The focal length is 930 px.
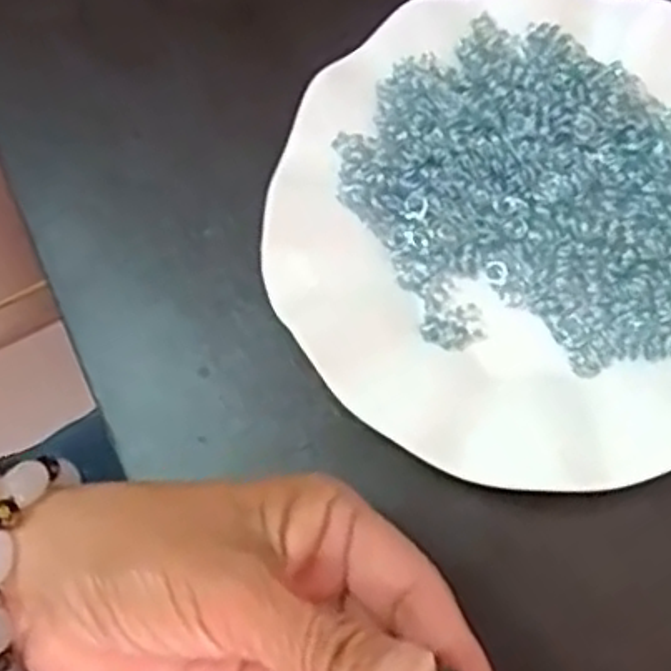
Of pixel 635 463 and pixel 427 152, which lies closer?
pixel 635 463

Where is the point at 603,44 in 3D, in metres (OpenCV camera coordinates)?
(0.100, -0.109, 0.336)

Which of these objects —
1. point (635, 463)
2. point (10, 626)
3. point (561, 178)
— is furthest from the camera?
point (561, 178)

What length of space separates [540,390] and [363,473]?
0.068 m

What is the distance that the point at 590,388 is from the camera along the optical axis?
1.035ft

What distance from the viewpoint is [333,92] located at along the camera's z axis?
335 millimetres

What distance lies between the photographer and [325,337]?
0.310 m

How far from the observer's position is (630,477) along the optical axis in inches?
11.59

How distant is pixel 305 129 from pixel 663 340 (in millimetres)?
146

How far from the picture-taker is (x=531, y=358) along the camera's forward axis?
32.0cm

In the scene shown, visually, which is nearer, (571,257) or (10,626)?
(10,626)

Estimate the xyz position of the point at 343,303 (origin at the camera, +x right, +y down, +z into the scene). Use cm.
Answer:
(0.3, -1.1, 31.7)

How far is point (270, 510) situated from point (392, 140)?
0.481 feet

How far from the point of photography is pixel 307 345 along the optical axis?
0.308m

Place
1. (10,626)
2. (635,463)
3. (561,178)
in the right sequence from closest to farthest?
(10,626) < (635,463) < (561,178)

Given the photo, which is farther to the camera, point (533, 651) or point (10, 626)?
point (533, 651)

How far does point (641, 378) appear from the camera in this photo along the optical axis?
0.312m

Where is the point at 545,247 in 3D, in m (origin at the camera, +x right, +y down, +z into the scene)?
(0.074, -0.031, 0.324)

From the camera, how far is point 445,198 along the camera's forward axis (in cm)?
32.8

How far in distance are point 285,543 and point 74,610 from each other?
56 mm

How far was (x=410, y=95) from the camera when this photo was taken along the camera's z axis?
335 mm

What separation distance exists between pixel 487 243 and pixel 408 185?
0.115 feet

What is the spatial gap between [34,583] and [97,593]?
0.019 metres
